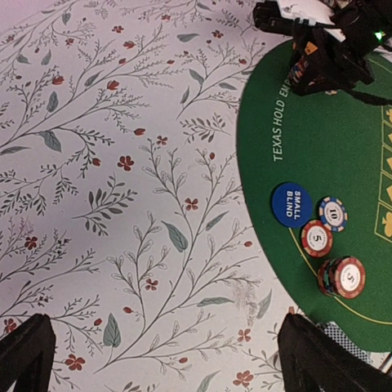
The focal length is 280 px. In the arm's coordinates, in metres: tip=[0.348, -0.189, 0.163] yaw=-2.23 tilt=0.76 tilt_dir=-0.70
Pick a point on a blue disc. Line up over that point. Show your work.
Blue disc: at (291, 205)
Going straight down, the gripper lands at: (159, 301)
Error right in the picture ≈ 0.136 m
Error up in the picture ≈ 0.091 m
Picture right, in the arm's axes = (cos(yaw), sin(yaw)) = (cos(-2.23), sin(-2.23)) = (-0.612, -0.790)
Picture up, in the arm's axes = (-sin(yaw), cos(yaw)) = (0.790, -0.612)
Move = error right × picture right + error up × picture up = 0.136 × (-0.612, -0.790) + 0.091 × (0.790, -0.612) = (-0.011, -0.163) m
Goal = tip + move = (0.348, -0.189) + (-0.011, -0.163) = (0.337, -0.352) m
Length of the move = √((-0.011)² + (-0.163)²) = 0.163 m
Already lined up (within 0.02 m)? 0.163 ≥ 0.02, so no
